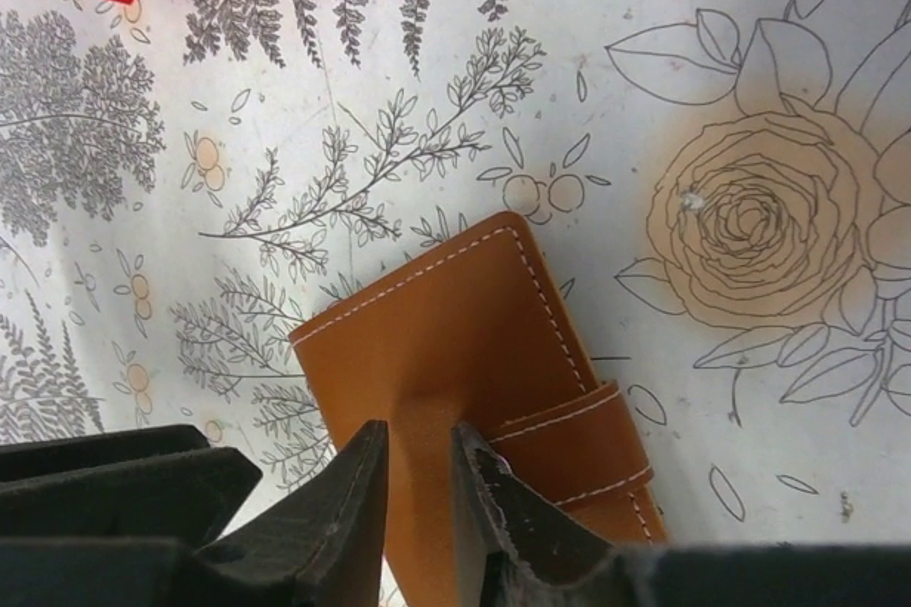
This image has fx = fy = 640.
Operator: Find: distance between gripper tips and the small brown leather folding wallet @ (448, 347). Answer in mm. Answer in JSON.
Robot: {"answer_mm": 22}
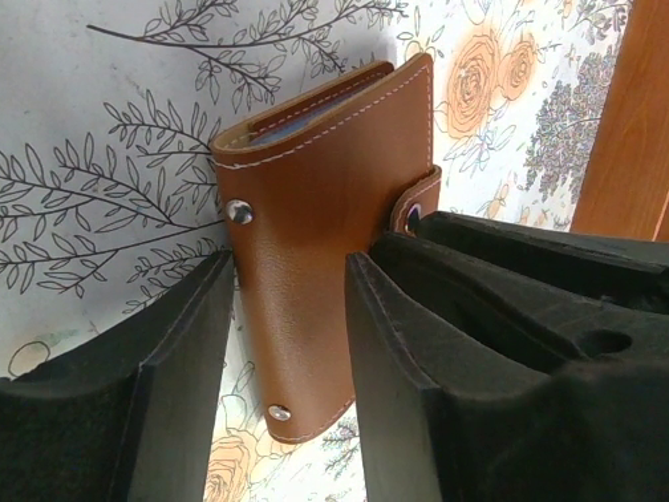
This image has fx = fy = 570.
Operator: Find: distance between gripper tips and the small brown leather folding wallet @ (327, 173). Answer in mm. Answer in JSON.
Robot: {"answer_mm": 25}
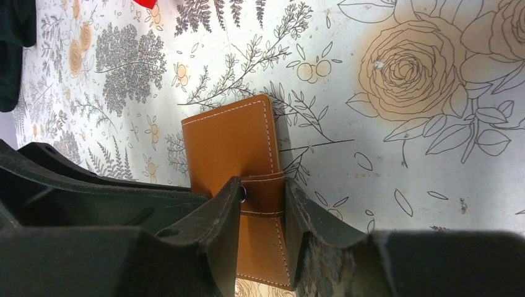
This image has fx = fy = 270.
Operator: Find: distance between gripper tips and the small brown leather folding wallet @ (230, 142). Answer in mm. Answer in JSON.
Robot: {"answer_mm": 31}
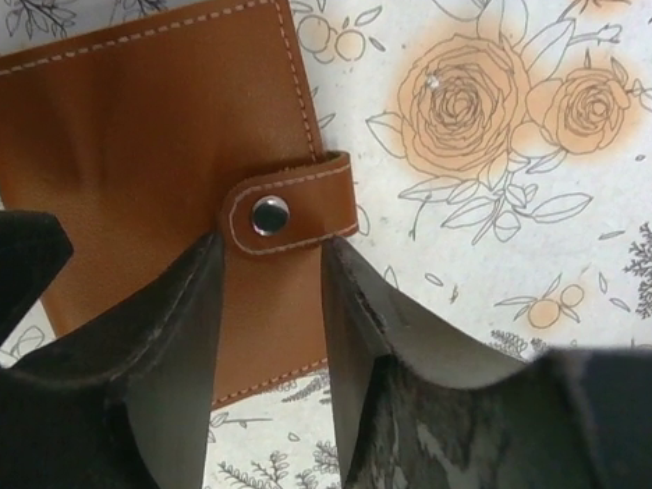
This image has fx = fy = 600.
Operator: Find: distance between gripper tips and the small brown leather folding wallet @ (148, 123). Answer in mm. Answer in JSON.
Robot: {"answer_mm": 43}
